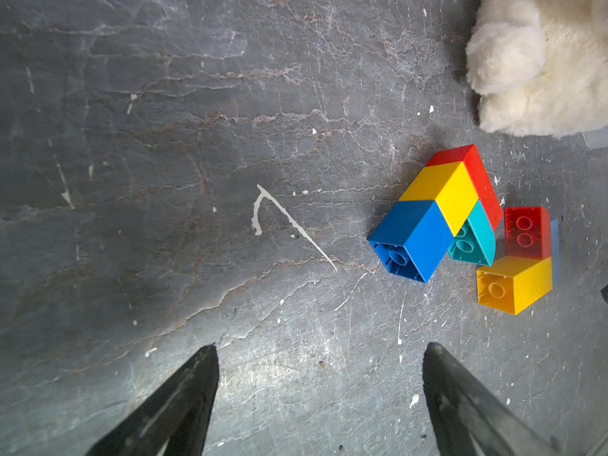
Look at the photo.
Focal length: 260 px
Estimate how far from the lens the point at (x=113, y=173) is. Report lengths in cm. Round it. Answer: 11 centimetres
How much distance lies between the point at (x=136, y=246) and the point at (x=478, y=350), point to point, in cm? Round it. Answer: 29 centimetres
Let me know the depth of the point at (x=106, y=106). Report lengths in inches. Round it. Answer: 4 inches
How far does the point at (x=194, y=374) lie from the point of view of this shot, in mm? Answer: 83 millimetres
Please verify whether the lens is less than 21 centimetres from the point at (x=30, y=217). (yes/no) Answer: yes
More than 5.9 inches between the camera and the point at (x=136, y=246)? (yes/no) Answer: no
